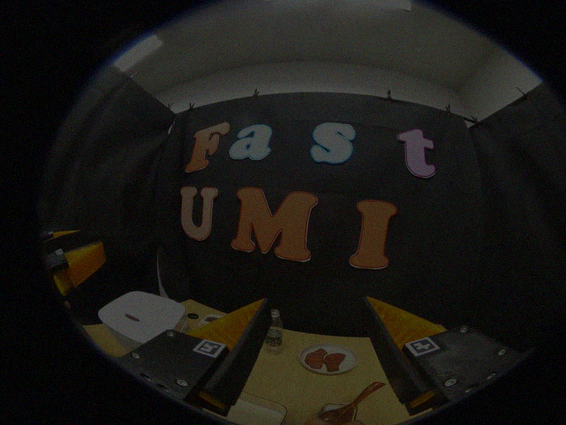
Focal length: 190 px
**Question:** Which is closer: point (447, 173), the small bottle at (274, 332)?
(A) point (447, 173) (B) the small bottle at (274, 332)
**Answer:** B

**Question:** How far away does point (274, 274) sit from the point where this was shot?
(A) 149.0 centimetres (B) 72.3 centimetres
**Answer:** B

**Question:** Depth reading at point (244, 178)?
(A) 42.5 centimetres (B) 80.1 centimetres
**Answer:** B

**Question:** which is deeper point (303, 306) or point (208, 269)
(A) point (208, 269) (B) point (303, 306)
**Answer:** A

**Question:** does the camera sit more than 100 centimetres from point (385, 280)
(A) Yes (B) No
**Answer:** B

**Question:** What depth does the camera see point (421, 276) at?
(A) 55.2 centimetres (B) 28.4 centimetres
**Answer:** A

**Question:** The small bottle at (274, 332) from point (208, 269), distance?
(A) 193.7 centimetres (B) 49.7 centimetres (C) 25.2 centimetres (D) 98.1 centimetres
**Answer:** B

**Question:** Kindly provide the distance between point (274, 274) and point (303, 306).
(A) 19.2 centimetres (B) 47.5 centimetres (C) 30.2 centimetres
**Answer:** A

